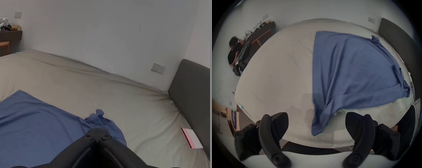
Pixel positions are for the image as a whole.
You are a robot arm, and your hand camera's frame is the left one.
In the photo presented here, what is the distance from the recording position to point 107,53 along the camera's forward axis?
4.424 ft

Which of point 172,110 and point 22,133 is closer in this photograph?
point 22,133

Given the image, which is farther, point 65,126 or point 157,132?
point 157,132

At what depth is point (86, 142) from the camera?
83 millimetres

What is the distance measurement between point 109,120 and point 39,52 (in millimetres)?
1319

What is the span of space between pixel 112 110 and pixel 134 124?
166 mm

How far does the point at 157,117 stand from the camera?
80.4cm

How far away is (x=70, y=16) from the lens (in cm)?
121.8

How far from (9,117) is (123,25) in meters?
1.336

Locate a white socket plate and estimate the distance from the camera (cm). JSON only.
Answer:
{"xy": [157, 68], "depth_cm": 133.7}

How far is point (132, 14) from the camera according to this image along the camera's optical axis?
1142 millimetres

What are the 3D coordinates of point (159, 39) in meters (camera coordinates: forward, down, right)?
(1.204, -0.521, 0.659)

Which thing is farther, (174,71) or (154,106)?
(174,71)

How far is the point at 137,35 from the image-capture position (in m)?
1.229

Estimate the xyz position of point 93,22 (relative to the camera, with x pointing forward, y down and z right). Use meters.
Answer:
(1.226, -0.724, -0.137)

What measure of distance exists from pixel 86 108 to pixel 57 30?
46.03 inches

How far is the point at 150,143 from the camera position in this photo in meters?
0.543

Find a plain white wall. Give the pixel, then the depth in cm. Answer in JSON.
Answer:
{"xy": [105, 9], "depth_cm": 115.2}

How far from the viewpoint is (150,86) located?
1.412 m
